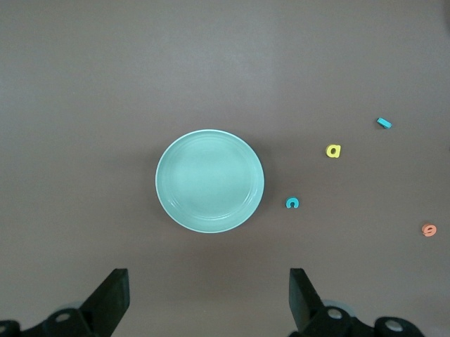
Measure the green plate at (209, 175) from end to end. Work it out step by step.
Real size: about 19.7 cm
Edge pixels: (155, 181), (264, 181)
Apparent size = 264 - 155 = 109 px
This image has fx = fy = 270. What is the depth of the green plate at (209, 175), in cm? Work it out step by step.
Distance = focal length * real size / apparent size = 270 * 19.7 / 109 = 48.8 cm
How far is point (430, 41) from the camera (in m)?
0.471
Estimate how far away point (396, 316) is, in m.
0.612
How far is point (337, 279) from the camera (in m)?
0.582
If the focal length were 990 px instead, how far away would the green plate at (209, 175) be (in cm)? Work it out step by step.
Distance = focal length * real size / apparent size = 990 * 19.7 / 109 = 178.9 cm
